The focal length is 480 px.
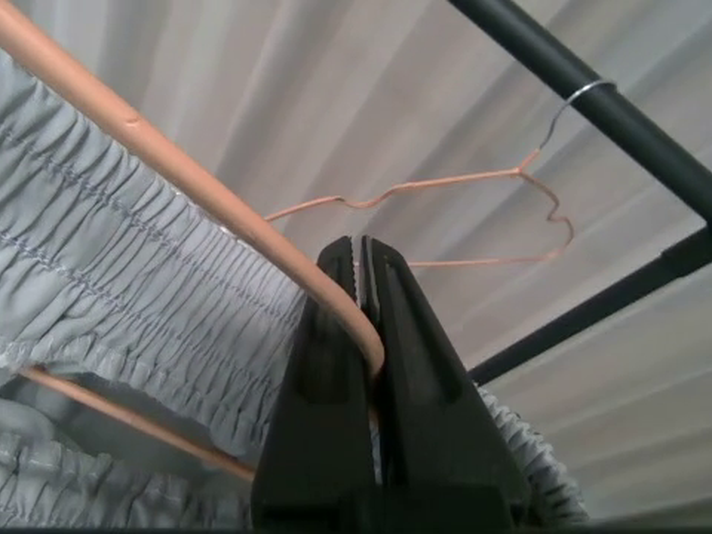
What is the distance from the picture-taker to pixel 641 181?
939mm

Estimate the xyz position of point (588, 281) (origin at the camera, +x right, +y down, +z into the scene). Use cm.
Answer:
(50.6, 3.1, 109.6)

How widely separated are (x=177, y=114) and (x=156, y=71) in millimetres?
118

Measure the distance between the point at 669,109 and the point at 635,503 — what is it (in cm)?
114.7

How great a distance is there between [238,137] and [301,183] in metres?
0.206

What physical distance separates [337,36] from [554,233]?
62.1 cm

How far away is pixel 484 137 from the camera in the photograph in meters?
1.002

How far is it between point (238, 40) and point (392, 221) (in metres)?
0.557

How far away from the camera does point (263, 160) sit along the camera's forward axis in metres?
1.266

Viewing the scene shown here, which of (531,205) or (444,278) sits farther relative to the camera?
(444,278)

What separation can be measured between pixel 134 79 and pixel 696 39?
1.215 meters

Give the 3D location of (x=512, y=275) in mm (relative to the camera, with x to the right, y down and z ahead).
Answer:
(365, 20, 1165)

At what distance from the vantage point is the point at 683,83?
32.99 inches

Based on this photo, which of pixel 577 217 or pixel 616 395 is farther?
pixel 616 395

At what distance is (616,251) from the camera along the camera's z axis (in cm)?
103.5

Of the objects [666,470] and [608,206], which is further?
[666,470]

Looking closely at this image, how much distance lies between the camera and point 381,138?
3.598 ft

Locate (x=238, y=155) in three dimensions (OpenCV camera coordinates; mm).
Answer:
(-320, -302, 1279)

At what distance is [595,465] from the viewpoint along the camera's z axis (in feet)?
4.638

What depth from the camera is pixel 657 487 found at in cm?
136.6

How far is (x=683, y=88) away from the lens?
2.762 feet
